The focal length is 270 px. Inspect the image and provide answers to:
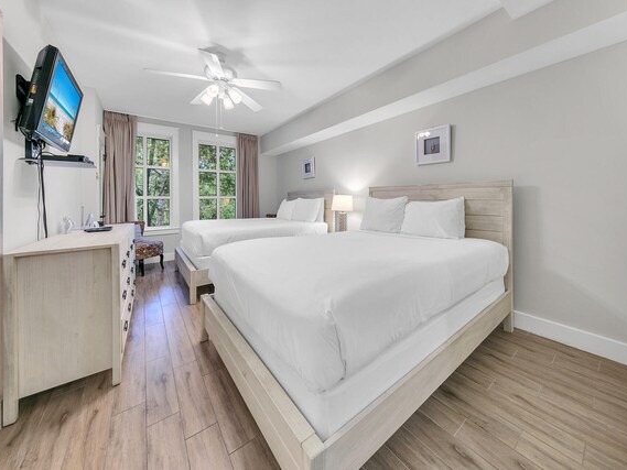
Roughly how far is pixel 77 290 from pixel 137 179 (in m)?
3.98

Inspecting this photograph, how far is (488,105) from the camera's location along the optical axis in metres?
2.37

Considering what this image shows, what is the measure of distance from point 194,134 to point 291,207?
92.6 inches

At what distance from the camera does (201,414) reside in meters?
1.41

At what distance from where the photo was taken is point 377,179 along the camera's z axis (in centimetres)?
355

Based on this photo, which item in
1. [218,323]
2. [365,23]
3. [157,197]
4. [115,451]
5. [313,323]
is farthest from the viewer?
[157,197]

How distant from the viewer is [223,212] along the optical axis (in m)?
5.63

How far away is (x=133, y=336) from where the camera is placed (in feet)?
7.34

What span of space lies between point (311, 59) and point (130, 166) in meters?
3.54

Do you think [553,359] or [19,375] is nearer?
[19,375]

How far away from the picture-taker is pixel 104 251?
160cm

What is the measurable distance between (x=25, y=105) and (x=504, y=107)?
11.1 ft

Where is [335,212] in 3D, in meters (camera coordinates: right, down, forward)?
(0.36, -0.35, 4.25)

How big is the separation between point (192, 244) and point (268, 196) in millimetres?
3028

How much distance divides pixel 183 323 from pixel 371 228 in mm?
2079

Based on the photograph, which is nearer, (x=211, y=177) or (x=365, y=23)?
(x=365, y=23)

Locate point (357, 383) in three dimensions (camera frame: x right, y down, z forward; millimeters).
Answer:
(164, 545, 974)

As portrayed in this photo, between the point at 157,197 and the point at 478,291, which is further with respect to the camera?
the point at 157,197

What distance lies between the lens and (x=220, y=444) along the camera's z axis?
1228 mm

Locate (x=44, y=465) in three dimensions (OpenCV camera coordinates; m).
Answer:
(-1.10, 0.95, 1.14)

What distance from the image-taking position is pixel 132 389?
5.31 ft

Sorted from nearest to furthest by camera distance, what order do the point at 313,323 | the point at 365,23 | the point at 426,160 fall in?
the point at 313,323
the point at 365,23
the point at 426,160

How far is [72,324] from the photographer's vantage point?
1531 mm
